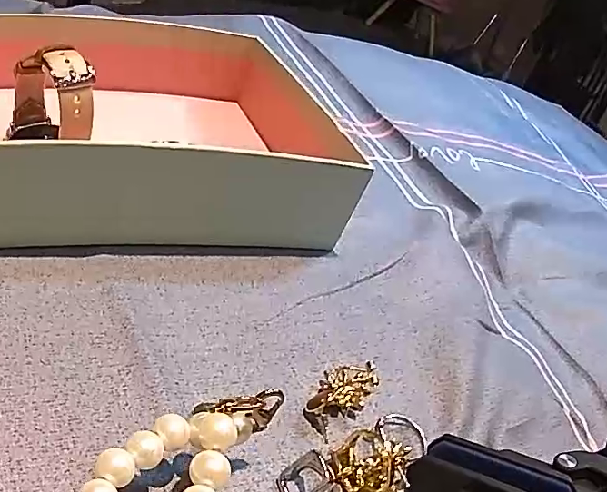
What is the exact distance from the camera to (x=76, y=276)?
19.2 centimetres

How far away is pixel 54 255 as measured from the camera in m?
0.199

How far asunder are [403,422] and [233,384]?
2.49 inches

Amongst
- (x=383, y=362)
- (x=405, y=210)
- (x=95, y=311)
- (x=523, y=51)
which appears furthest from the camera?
(x=523, y=51)

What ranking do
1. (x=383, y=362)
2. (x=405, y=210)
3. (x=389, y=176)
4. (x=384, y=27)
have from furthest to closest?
1. (x=384, y=27)
2. (x=389, y=176)
3. (x=405, y=210)
4. (x=383, y=362)

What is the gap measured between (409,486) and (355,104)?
1.040 feet

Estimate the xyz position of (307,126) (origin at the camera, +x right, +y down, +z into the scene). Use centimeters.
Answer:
(0.4, -6.2, 28.7)

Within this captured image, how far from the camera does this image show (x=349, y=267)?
0.851 ft

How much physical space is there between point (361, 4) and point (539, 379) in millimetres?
3007

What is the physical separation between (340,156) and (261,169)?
57 mm

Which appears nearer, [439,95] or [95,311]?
[95,311]

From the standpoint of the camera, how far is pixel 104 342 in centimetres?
17.1

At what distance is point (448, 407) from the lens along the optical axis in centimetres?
20.4

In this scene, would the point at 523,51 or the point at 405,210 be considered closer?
the point at 405,210

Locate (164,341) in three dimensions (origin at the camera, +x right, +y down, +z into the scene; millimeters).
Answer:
(-46, 32, 181)

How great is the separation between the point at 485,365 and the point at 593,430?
76 mm

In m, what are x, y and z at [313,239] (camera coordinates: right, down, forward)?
(0.005, -0.003, 0.258)

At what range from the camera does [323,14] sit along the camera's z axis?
274.0 centimetres

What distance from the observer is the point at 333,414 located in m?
0.184

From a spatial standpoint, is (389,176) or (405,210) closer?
(405,210)

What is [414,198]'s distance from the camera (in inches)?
13.58

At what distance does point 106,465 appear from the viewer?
0.122 m

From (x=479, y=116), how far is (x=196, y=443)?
479mm
